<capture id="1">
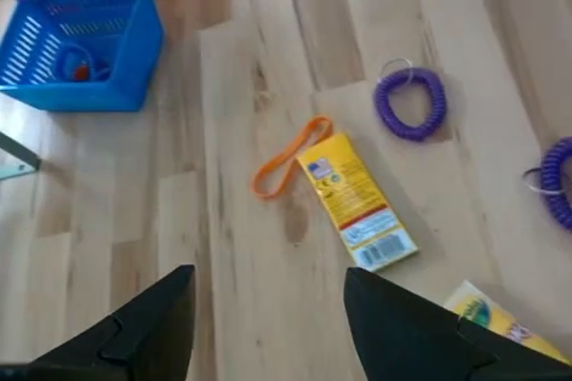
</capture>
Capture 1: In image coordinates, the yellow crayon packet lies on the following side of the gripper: right.
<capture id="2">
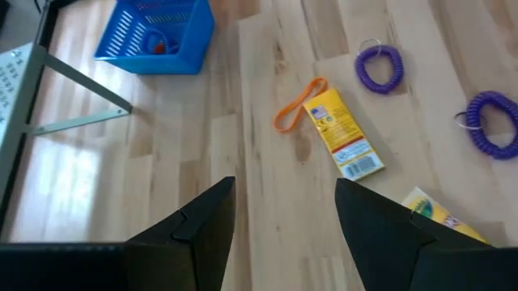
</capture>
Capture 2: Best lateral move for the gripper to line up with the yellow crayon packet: right.
